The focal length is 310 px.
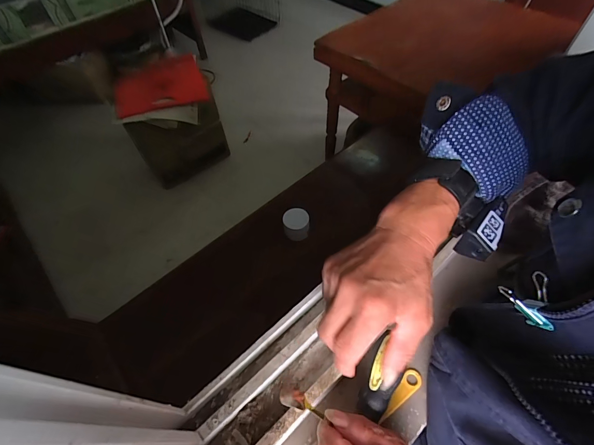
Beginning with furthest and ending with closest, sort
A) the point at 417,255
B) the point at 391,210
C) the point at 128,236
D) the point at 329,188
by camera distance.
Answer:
1. the point at 128,236
2. the point at 329,188
3. the point at 391,210
4. the point at 417,255

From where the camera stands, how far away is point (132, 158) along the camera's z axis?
1736 mm

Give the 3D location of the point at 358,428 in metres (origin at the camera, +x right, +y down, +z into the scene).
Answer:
(0.051, 0.171, 0.261)

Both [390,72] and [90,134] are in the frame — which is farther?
[90,134]

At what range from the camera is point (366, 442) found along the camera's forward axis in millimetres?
257

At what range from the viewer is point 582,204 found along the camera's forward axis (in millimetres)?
205

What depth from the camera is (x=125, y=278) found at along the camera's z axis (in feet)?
4.86

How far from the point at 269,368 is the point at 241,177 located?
5.263ft

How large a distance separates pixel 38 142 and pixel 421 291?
2314mm

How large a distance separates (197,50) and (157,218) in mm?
1308

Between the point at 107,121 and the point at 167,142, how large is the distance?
0.67 meters

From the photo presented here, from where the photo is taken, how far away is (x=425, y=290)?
0.26 m

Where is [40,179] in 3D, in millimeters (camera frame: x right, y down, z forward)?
(-1430, -238, 1747)

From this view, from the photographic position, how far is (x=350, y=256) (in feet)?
0.92

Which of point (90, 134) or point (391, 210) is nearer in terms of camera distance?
point (391, 210)

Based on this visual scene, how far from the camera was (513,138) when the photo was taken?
0.929 ft

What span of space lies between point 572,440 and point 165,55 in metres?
2.44

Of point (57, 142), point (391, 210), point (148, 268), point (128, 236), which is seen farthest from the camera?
point (57, 142)

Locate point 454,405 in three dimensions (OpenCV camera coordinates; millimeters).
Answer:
(129, 150, 257)

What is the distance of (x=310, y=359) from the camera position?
32.5 centimetres

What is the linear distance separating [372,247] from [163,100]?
1430mm

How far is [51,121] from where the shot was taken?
1.87 meters
